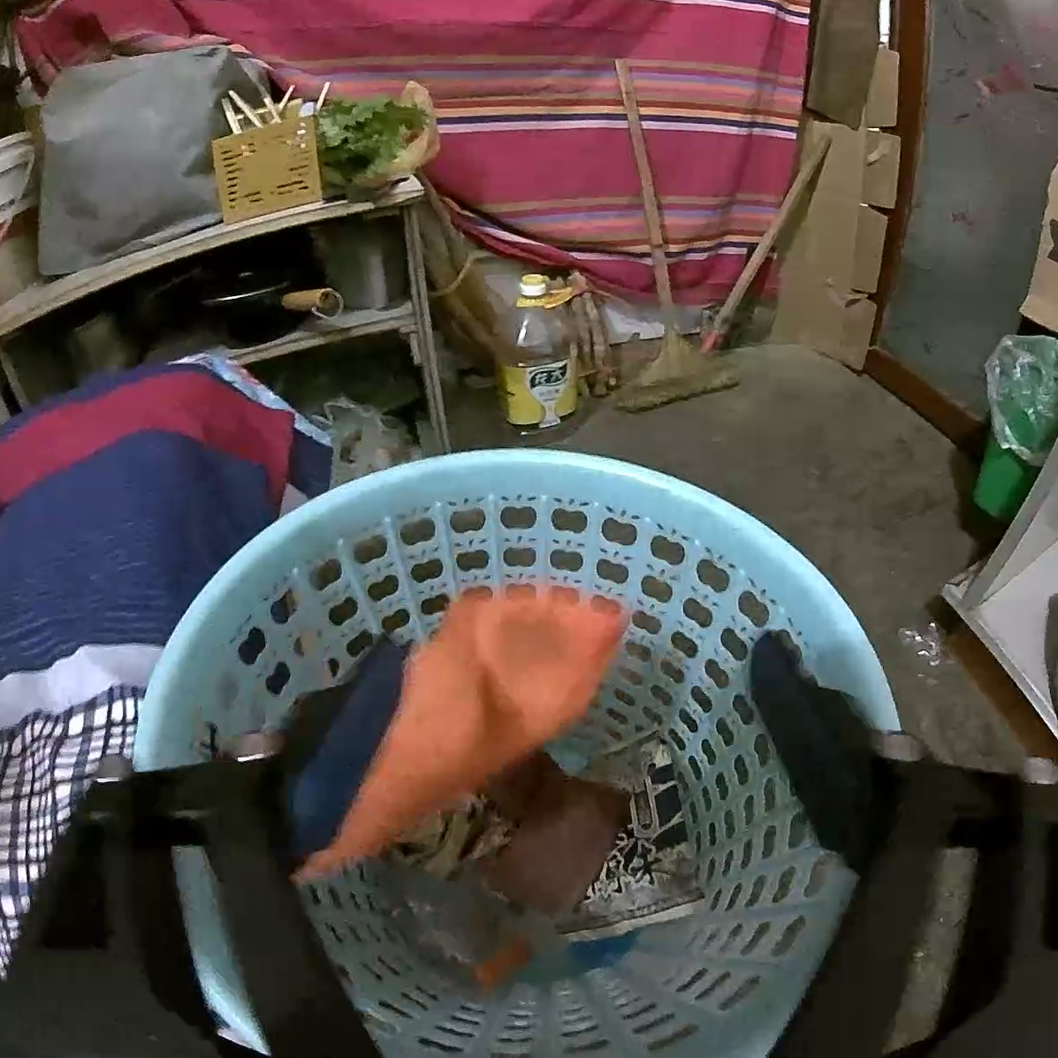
Planning a pinch grasp on the oil bottle @ <538, 381>: how wide is it? Reply in plain English.
Answer: I'd put it at 13.3 centimetres.
Ranking the oil bottle @ <538, 381> and the light blue basket @ <372, 557> by distance from the camera, which comes out farther? Reply in plain English.
Answer: The oil bottle, it's more distant.
Roughly how long would you say the oil bottle @ <538, 381> is? Reply in plain English.
Answer: My estimate is 31.4 centimetres.
